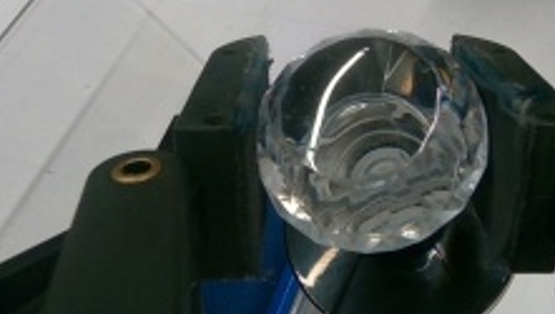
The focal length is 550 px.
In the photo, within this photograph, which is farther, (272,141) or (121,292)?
(272,141)

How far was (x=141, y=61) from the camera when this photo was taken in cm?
31.4

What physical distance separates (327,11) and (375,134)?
21.8 cm

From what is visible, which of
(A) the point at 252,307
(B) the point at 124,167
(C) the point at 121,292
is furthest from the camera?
(A) the point at 252,307

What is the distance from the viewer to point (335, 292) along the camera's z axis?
10.4cm

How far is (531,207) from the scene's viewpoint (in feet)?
0.268

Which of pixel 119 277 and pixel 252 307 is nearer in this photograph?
pixel 119 277

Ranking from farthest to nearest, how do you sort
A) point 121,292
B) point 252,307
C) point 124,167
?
1. point 252,307
2. point 124,167
3. point 121,292

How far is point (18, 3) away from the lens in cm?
36.8

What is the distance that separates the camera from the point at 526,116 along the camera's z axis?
78 mm

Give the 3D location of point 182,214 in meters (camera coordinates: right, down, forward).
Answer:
(-0.012, 0.007, 0.071)

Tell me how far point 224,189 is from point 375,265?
3.6 centimetres

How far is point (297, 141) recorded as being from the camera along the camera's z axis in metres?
0.090

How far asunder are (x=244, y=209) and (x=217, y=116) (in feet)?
0.049

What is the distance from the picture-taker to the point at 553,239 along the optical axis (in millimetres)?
84

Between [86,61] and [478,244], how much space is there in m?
0.195

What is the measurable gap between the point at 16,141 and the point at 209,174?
0.170m

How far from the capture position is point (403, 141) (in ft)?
0.295

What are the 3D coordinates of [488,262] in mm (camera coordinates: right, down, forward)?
(39, 19, 98)

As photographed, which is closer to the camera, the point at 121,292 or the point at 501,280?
the point at 121,292

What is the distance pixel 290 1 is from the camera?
0.305 meters

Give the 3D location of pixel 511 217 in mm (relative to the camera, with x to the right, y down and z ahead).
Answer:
(37, 10, 84)

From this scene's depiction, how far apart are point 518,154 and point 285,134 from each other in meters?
0.037
